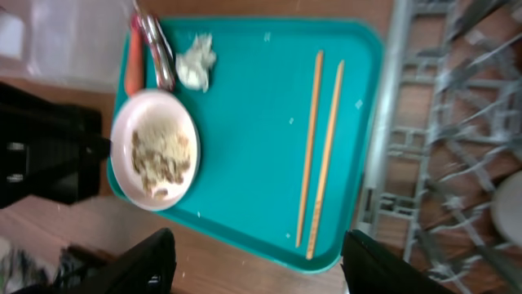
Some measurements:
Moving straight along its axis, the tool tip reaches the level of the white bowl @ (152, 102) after 34 cm.
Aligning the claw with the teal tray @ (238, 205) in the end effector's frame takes 3 cm left and 16 cm down.
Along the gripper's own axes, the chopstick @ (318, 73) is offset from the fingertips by 7 cm right, 2 cm up and 26 cm forward.
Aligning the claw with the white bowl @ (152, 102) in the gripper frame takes 17 cm left and 4 cm down.
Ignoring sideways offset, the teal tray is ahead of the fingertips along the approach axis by 23 cm.
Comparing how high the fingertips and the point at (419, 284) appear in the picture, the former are higher.
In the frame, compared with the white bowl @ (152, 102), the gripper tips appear lower.
